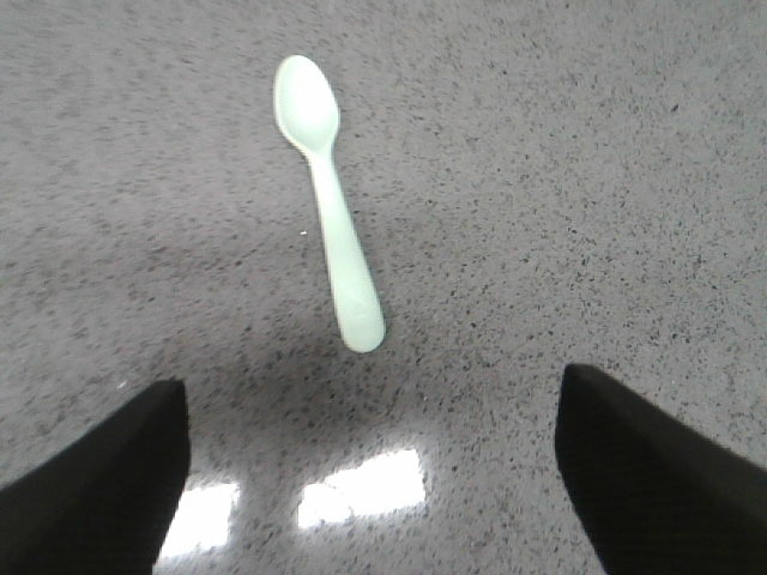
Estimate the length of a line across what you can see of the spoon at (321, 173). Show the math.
Physical span ≈ 16.1 cm
Opposite edges: (292, 55), (366, 352)
Span in the image = √((366 - 292)² + (352 - 55)²) = 306 px
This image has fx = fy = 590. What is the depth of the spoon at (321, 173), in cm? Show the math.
Depth = focal length × physical span / span in the image = 590 × 16.1 / 306 = 31.0 cm
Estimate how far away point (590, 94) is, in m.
0.353
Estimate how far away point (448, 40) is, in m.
0.348
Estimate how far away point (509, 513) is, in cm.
28.9
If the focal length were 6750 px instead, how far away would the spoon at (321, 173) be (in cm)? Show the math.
Depth = focal length × physical span / span in the image = 6750 × 16.1 / 306 = 355.1 cm
